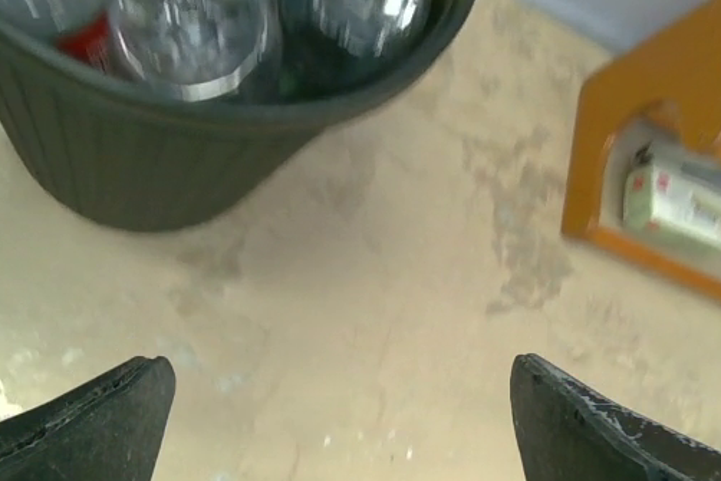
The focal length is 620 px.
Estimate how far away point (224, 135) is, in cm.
21.8
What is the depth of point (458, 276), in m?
0.549
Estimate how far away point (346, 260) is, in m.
0.508
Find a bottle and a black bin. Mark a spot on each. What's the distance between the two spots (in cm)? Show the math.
Bottle: pixel (193, 42), depth ≈ 21.4 cm
Black bin: pixel (147, 161), depth ≈ 27.3 cm
Gap in the image plane ≈ 4.9 cm
Depth gap = 27.3 - 21.4 = 5.9 cm
Total distance = √(gap in the image plane² + depth gap²) = √(4.9² + 5.9²) = 7.7 cm
